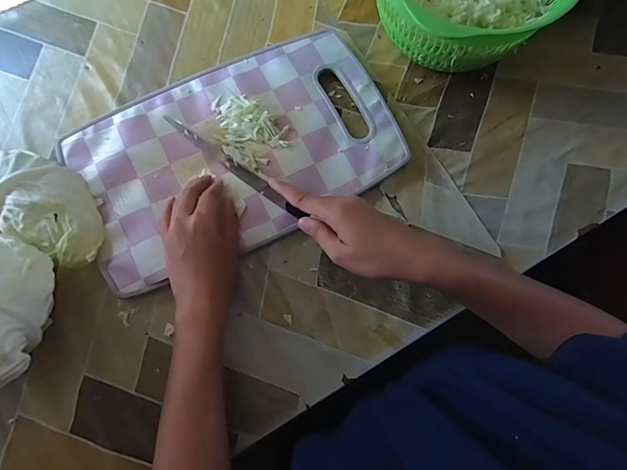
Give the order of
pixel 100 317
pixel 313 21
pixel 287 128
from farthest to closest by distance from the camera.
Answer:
pixel 313 21
pixel 287 128
pixel 100 317

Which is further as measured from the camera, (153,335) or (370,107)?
(370,107)

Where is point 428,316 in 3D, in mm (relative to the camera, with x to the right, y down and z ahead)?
(122, 86, 417)

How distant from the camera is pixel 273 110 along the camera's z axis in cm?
45.5

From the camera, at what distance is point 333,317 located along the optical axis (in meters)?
0.413

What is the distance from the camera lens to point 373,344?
407 mm

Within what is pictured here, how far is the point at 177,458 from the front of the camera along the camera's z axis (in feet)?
1.034

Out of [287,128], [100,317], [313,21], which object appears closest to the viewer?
[100,317]

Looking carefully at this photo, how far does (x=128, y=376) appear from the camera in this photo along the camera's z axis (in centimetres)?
39.4

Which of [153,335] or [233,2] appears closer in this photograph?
[153,335]

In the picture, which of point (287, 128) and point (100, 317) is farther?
point (287, 128)

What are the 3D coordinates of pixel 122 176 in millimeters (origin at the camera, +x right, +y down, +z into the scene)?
(-207, -64, 434)

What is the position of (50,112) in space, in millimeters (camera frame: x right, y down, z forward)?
(-308, -144, 471)

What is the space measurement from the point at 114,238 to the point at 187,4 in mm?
318

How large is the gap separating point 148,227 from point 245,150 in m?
0.132

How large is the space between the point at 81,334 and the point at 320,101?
358 mm

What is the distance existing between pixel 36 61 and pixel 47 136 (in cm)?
10.4

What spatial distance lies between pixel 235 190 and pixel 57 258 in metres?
0.185

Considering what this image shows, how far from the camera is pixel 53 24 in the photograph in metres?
0.502

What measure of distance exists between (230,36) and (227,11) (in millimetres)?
37

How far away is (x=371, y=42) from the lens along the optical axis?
497 millimetres

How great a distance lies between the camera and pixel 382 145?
0.448 metres

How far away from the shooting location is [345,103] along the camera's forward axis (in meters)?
0.478
